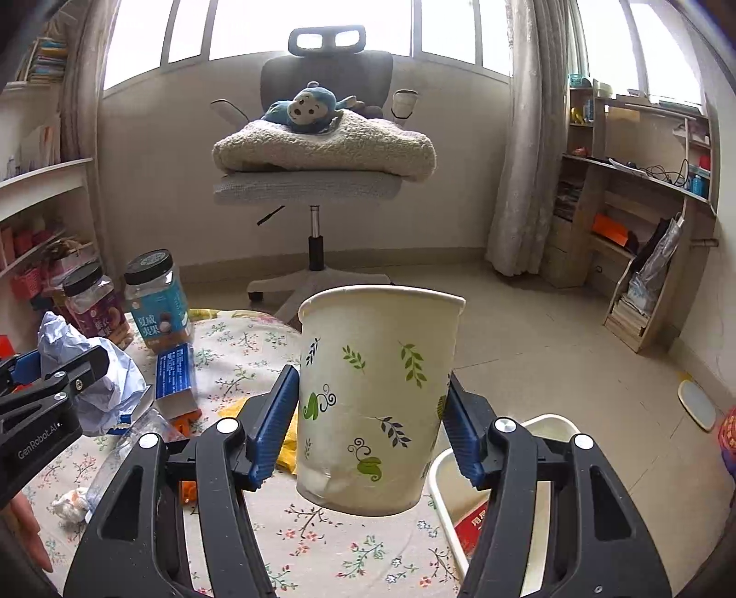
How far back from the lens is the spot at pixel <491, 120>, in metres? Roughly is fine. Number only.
1.15
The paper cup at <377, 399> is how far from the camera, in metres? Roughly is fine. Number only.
0.08
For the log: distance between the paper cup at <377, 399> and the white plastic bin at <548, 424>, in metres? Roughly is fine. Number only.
0.35
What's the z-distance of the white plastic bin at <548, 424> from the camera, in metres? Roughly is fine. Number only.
0.30
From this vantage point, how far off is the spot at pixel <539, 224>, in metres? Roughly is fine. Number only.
1.19
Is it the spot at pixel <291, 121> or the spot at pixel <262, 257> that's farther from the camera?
spot at pixel <262, 257>
